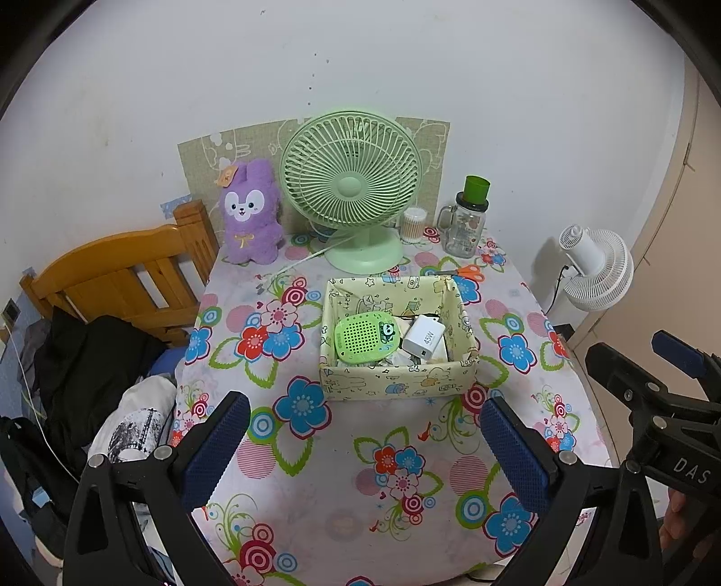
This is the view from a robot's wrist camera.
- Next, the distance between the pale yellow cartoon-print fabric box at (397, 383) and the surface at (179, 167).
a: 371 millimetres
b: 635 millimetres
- b
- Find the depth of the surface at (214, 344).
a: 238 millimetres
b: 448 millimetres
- b
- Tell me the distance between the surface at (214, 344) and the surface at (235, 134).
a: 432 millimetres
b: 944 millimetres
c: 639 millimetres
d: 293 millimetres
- a
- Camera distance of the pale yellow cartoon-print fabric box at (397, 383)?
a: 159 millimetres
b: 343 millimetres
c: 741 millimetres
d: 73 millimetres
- b
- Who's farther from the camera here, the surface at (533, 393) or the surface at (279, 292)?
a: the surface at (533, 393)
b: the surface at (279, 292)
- b
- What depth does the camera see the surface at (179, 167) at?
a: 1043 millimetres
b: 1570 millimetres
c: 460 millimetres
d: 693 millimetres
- c
